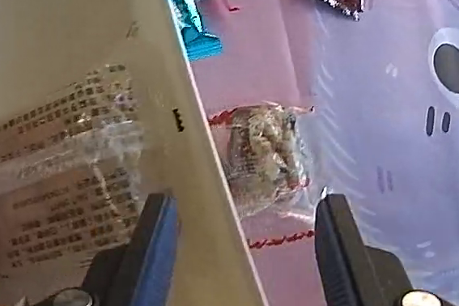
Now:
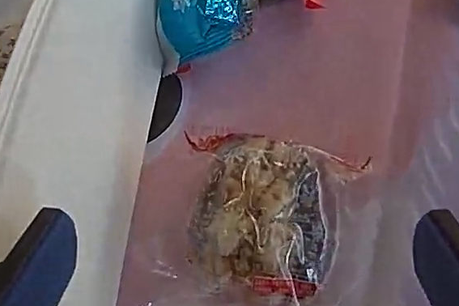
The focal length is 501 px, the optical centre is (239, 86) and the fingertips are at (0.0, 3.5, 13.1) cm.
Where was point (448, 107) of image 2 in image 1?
[320, 64]
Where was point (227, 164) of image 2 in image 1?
[249, 129]
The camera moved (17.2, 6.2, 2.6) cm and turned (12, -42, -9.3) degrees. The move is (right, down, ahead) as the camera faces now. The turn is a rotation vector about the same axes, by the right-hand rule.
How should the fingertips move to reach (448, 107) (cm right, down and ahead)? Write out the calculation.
In image 1: (320, 64)
Lens distortion: significant, but it mostly cancels in the depth
With the camera's turn undone = (320, 64) rotated by (-12, 42, 9.3) degrees = (863, 260)
Disparity in x = 863 - 448 = 415 px
Pixels from centre = 863 - 239 = 624 px
Depth = (focal length · move right - pixels from centre · move ahead) / disparity = (501 · 17.2 - 624 · 2.6) / 415 = (8617.2 - 1622.4) / 415 = 6994.8 / 415 = 16.9 cm
Right of the camera ≈ 7.5 cm
Down from the camera ≈ 0.8 cm
Offset = (right, down, depth) - fingertips = (7.5, 0.8, 16.9) - (0.0, 3.5, 13.1) = (7.5, -2.7, 3.8) cm
Would the fingertips close on that exact spot? no
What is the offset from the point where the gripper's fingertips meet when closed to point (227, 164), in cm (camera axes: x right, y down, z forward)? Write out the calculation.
In image 1: (249, 129)
Lens distortion: small
With the camera's turn undone = (249, 129) rotated by (-12, 42, 9.3) degrees = (698, 322)
Disparity in x = 698 - 227 = 471 px
Pixels from centre = 698 - 239 = 459 px
Depth = (focal length · move right - pixels from centre · move ahead) / disparity = (501 · 17.2 - 459 · 2.6) / 471 = (8617.2 - 1193.4) / 471 = 7423.8 / 471 = 15.8 cm
Right of the camera = (x - centre x) · depth / focal length = (227 - 239) · 15.8 / 501 = -0.4 cm
Down from the camera = (y - centre y) · depth / focal length = (164 - 86) · 15.8 / 501 = 2.5 cm
Offset = (right, down, depth) - fingertips = (-0.4, 2.5, 15.8) - (0.0, 3.5, 13.1) = (-0.4, -1.0, 2.7) cm
Would the fingertips close on that exact spot? no
